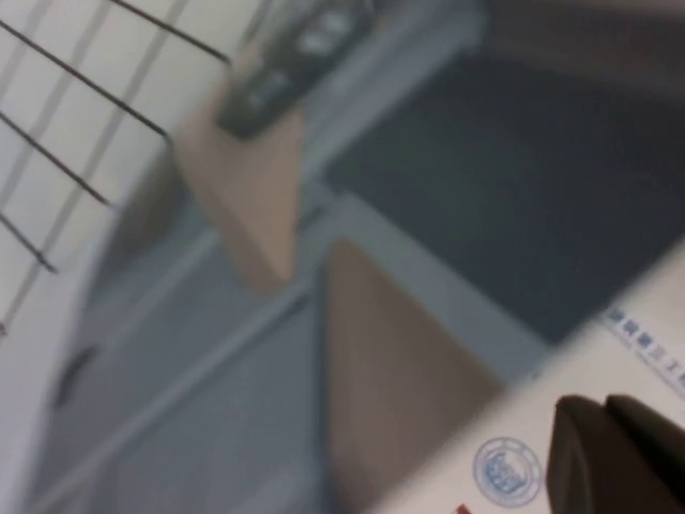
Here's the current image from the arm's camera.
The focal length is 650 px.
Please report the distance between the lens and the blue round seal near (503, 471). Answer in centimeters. Close to 16.8 cm.
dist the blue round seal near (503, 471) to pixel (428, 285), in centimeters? It comes to 5.3 cm.
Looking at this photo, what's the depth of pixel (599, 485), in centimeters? Roughly 8.6 cm from the viewpoint.
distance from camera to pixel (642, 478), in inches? I'd say 3.4 in.
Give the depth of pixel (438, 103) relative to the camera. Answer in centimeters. 19.3 cm from the camera.
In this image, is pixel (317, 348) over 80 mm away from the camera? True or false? true
